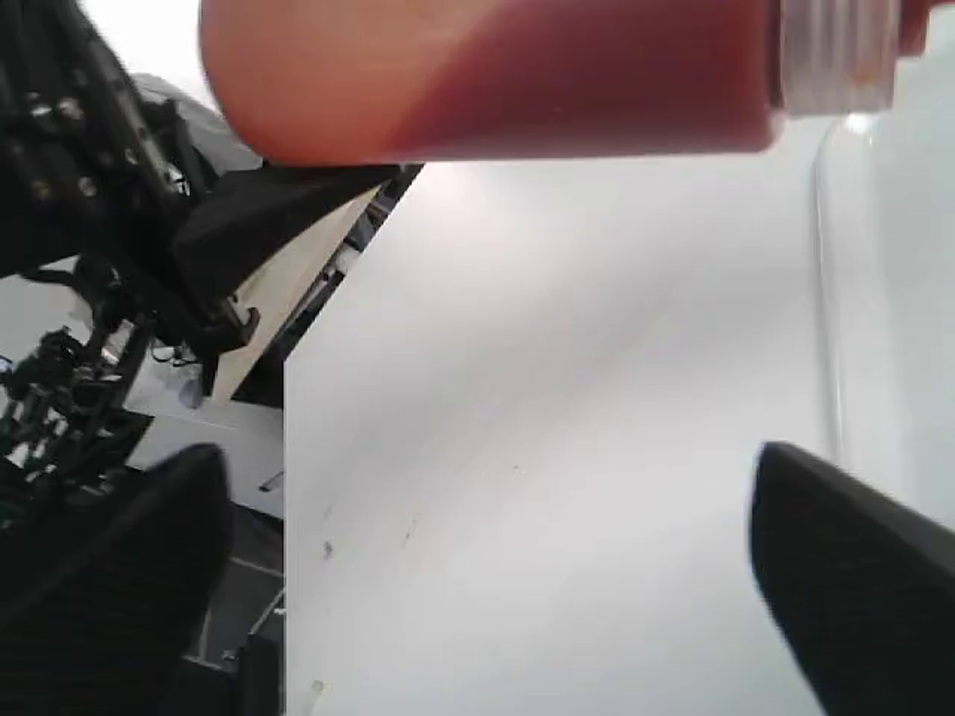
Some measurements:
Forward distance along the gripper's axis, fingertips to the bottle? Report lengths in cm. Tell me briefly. Around 6.6 centimetres forward.
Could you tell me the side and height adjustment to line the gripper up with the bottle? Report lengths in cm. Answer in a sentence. I'd say 3.4 centimetres left and 6.8 centimetres up.
